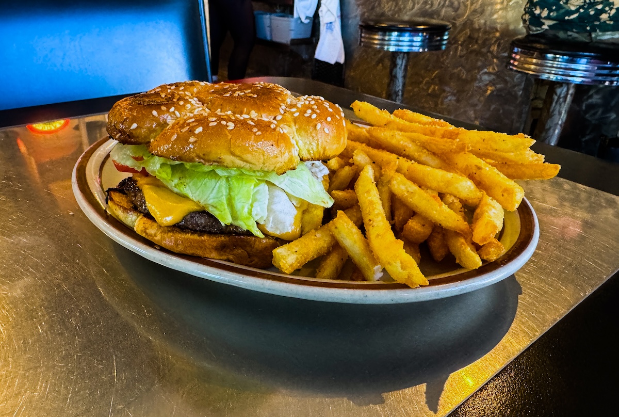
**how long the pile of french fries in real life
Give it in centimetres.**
18.0

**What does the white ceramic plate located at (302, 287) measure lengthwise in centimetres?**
24.4

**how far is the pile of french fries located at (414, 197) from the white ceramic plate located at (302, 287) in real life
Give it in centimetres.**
9.3

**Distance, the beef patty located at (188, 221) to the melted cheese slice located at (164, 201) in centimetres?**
2.0

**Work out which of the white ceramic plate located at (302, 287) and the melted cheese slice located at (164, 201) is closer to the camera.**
white ceramic plate

